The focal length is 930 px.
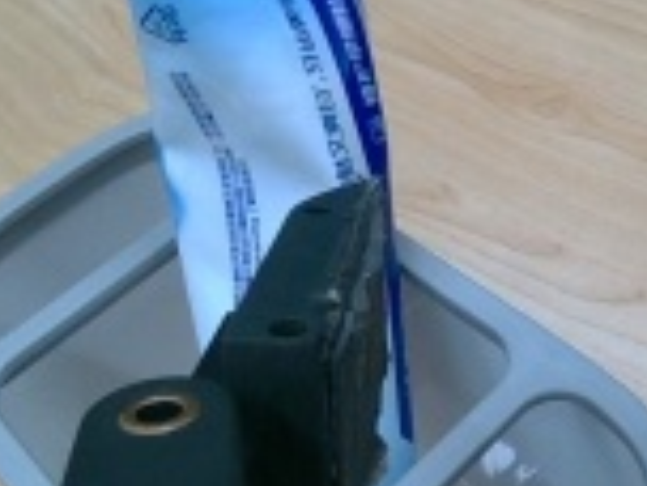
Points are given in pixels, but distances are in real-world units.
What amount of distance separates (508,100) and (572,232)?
2.91 inches

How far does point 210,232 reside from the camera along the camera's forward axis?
0.555ft

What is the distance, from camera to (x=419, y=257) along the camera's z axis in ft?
0.56

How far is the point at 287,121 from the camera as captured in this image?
14.9 cm

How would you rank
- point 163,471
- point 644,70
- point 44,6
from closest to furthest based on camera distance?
1. point 163,471
2. point 644,70
3. point 44,6

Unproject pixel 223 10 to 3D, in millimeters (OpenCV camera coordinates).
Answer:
(-14, -35, 143)

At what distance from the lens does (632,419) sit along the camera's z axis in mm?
137

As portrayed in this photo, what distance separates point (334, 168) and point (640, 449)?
0.213 ft

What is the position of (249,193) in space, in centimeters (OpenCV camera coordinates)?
(-1.2, -0.8, 16.2)

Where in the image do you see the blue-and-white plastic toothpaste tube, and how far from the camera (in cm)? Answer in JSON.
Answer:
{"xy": [253, 40], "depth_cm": 14.5}

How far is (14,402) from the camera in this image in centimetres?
17.8

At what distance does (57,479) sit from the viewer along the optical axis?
0.16m

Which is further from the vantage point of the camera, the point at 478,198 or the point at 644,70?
the point at 644,70

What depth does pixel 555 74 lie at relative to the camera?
36.2 centimetres

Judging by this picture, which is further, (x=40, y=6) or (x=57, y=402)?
(x=40, y=6)

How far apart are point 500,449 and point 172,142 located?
78 millimetres

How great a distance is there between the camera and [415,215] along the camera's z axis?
332 millimetres

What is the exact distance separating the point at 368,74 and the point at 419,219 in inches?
6.93
